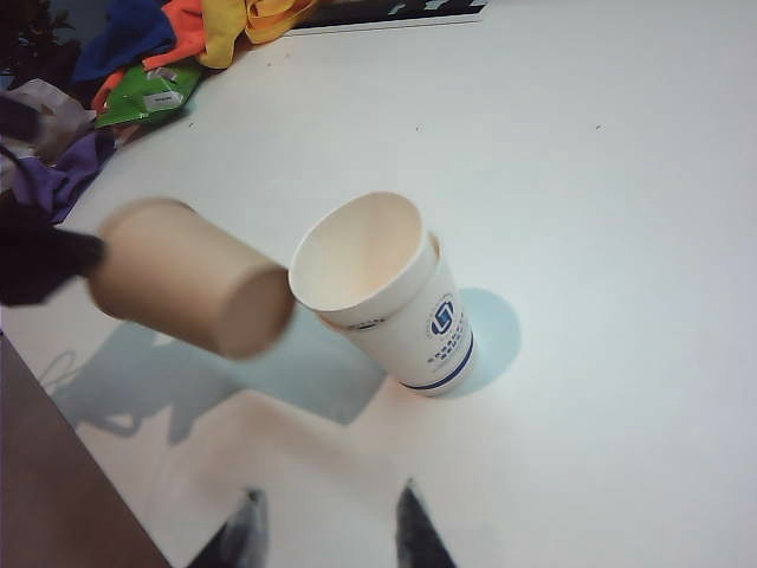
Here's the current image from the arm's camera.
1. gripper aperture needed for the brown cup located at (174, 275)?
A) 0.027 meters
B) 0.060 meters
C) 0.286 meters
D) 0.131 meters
B)
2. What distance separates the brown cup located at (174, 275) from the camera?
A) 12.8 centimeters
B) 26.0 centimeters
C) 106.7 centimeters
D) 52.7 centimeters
B)
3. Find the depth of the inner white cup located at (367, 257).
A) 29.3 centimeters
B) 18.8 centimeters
A)
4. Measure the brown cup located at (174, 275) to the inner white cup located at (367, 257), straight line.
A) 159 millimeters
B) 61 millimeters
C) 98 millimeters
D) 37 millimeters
C)
